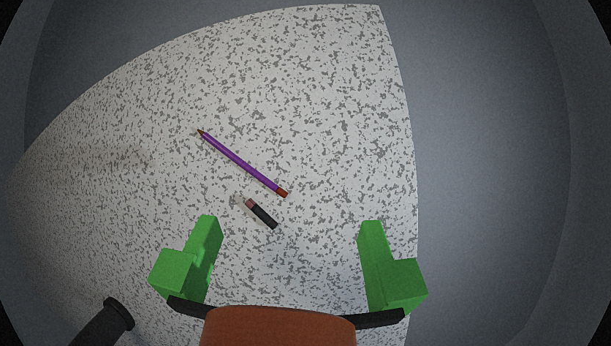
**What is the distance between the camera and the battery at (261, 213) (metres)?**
Approximately 0.223 metres.

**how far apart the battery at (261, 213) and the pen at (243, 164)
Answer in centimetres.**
Somewhere around 5.9 centimetres.

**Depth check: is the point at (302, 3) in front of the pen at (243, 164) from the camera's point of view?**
No

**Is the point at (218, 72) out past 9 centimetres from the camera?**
Yes

